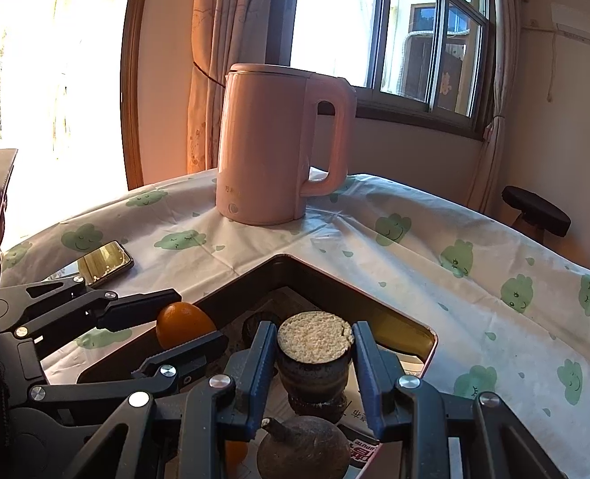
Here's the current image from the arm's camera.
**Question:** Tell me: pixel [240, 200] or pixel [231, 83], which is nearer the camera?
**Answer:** That's pixel [231, 83].

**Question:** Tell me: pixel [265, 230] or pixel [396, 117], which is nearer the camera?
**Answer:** That's pixel [265, 230].

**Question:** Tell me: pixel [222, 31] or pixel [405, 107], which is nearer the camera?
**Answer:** That's pixel [222, 31].

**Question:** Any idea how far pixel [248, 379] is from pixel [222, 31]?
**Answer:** Approximately 969mm.

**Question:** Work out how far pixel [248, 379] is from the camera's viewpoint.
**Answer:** 78mm.

